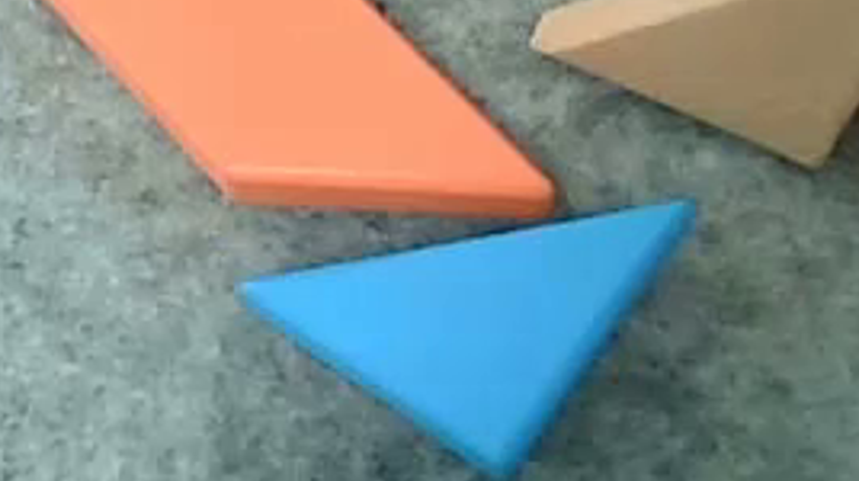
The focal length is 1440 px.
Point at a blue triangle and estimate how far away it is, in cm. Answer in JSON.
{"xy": [475, 335], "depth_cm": 14.7}
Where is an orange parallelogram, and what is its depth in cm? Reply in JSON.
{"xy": [277, 75], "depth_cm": 15.7}
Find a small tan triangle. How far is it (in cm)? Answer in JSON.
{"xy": [761, 43], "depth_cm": 14.6}
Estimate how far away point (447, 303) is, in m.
0.148
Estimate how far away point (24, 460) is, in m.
0.158
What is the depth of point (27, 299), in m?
0.163
